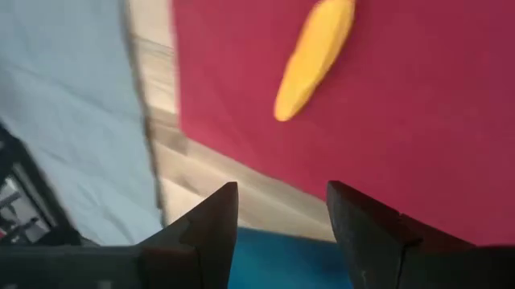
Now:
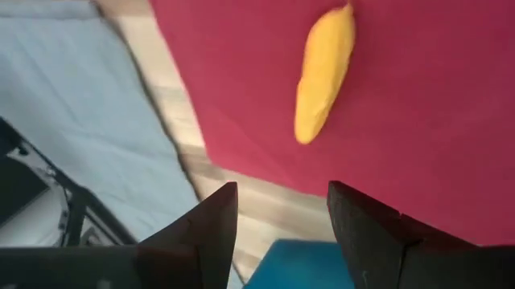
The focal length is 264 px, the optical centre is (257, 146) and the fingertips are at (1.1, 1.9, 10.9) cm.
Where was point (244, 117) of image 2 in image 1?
[226, 86]
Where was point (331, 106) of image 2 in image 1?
[315, 87]
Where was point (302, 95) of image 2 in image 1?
[290, 71]
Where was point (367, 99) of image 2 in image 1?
[349, 86]
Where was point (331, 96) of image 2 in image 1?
[318, 78]
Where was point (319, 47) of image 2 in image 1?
[318, 27]
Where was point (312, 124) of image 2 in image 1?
[293, 103]
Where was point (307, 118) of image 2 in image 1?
[290, 95]
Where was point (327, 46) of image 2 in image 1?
[328, 27]
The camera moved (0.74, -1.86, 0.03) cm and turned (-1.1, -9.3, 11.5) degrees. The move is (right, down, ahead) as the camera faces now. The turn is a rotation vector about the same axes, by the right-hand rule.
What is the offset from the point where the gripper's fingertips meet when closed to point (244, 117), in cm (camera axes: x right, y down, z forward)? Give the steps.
Same point in image 1: (226, 86)
Lens distortion: small
Corrected for the turn = (226, 86) rotated by (1.1, 9.3, -11.5) degrees = (257, 84)
Parallax in y = 84 - 117 = -33 px
Pixels from centre = 84 - 146 = -62 px
Depth = (focal length * move down - pixels from centre * move ahead) / parallax = (264 * (-1.86) - (-62) * 0.03) / (-33) = (-491.04 - (-1.86)) / (-33) = -489.18 / (-33) = 14.8 cm
Right of the camera = (x - centre x) * depth / focal length = (244 - 257) * 14.8 / 264 = -0.7 cm
Down from the camera = (y - centre y) * depth / focal length = (117 - 146) * 14.8 / 264 = -1.6 cm
From the fingertips = (right, down, depth) - fingertips = (-0.7, -1.6, 14.8) - (1.1, 1.9, 10.9) = (-1.8, -3.5, 3.9) cm
Between the fingers? no
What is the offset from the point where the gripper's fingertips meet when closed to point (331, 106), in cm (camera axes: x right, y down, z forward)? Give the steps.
Same point in image 1: (315, 87)
Lens distortion: small
Corrected for the turn = (315, 87) rotated by (1.1, 9.3, -11.5) degrees = (348, 63)
Parallax in y = 63 - 106 = -43 px
Pixels from centre = 63 - 146 = -83 px
Depth = (focal length * move down - pixels from centre * move ahead) / parallax = (264 * (-1.86) - (-83) * 0.03) / (-43) = (-491.04 - (-2.49)) / (-43) = -488.55 / (-43) = 11.4 cm
Right of the camera = (x - centre x) * depth / focal length = (331 - 257) * 11.4 / 264 = 3.2 cm
Down from the camera = (y - centre y) * depth / focal length = (106 - 146) * 11.4 / 264 = -1.7 cm
From the fingertips = (right, down, depth) - fingertips = (3.2, -1.7, 11.4) - (1.1, 1.9, 10.9) = (2.1, -3.6, 0.5) cm
Between the fingers? no
